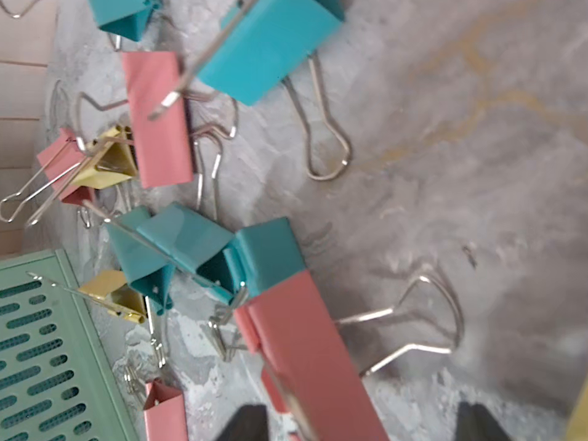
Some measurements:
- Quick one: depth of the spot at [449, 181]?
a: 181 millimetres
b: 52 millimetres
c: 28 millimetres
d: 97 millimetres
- d
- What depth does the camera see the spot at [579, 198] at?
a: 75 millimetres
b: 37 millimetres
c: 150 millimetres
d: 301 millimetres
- a
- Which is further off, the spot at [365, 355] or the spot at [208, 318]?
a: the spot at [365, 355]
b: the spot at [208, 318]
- b
